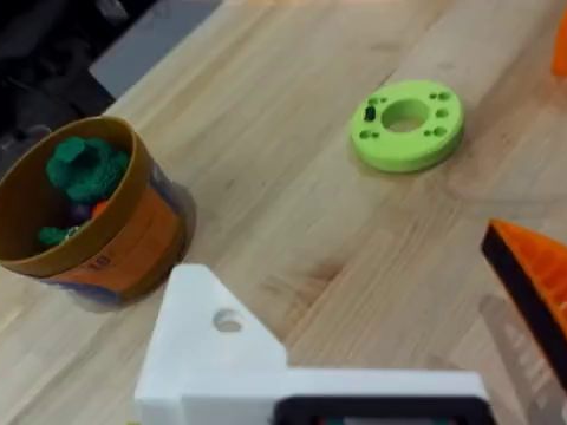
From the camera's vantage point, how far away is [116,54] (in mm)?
1407

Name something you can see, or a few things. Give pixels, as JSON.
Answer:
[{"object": "holder", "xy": [217, 348]}]

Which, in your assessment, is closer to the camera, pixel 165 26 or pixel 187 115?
pixel 187 115

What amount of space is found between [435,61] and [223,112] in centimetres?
22.2

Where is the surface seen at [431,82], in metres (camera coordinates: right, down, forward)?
(0.134, -0.118, 0.392)

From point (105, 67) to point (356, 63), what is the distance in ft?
3.876

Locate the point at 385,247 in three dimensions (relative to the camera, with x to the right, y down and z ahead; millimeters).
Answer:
(75, 26, 315)

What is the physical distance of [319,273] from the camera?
0.322 m

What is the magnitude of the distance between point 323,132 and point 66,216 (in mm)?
246

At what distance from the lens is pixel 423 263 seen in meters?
0.298

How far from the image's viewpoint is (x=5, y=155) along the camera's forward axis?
2566 mm

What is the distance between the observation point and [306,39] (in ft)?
1.632

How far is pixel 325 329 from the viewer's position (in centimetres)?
29.5

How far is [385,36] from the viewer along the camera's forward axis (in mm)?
450

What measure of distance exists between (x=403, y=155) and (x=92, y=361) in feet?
0.973

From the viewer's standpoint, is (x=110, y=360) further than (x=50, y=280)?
Yes

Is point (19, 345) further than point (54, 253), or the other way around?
point (19, 345)

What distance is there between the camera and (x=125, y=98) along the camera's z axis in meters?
0.566
